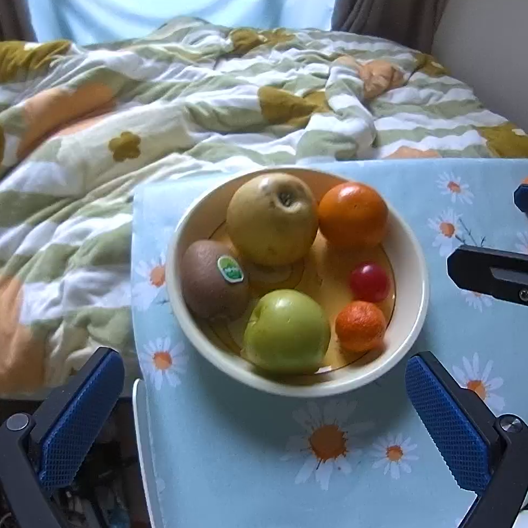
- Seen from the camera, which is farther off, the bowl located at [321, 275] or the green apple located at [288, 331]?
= bowl
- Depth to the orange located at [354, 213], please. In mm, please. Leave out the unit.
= 246
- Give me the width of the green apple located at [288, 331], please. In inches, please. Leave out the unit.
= 2.0
